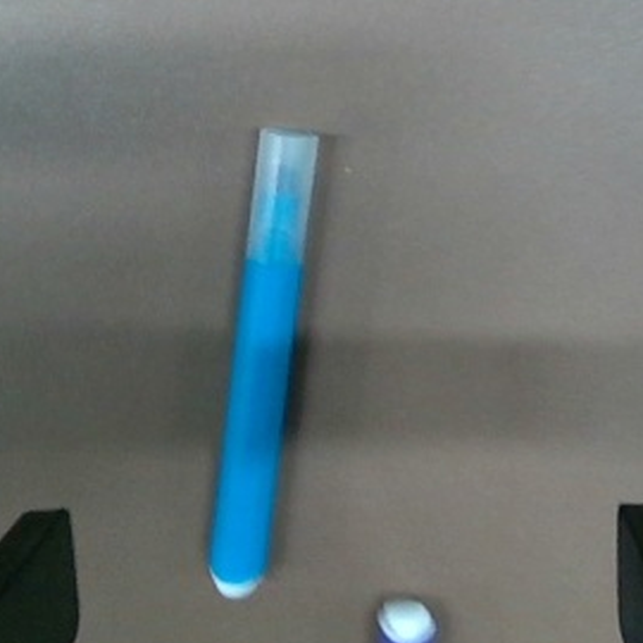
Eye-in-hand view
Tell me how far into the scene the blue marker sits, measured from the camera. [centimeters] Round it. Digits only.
24
